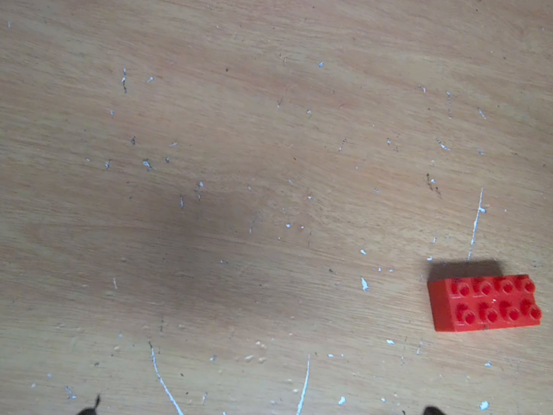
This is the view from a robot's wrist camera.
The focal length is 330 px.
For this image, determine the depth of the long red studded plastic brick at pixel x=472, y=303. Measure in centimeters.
21.7 cm
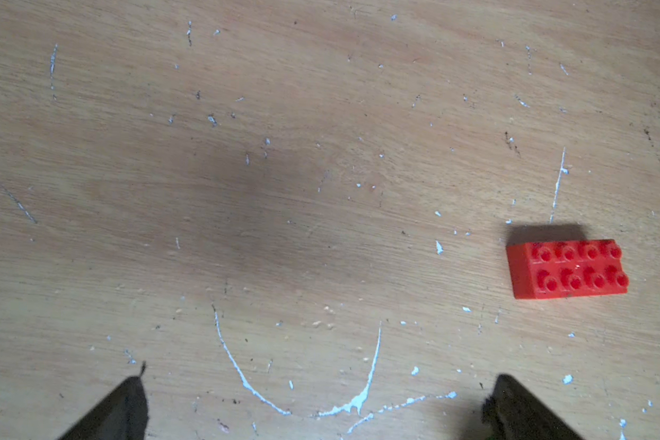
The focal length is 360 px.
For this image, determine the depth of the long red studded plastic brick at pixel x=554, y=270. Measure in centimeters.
22.0 cm
